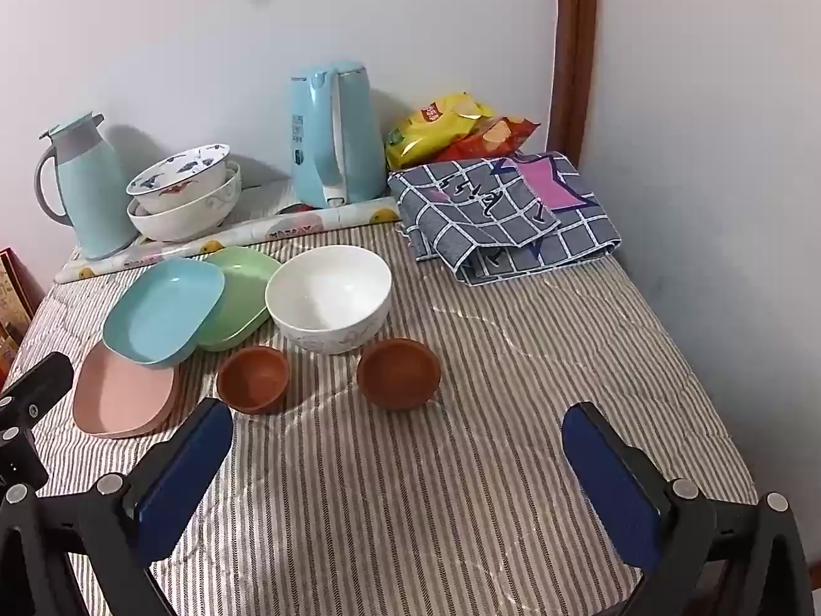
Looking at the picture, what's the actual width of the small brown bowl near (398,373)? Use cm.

around 7.1 centimeters

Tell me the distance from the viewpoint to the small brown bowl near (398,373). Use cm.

around 34.0 centimeters

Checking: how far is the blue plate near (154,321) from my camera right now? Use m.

around 0.373 meters

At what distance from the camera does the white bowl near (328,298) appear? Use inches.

around 16.1 inches

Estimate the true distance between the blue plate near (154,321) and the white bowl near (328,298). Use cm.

around 20.5 centimeters

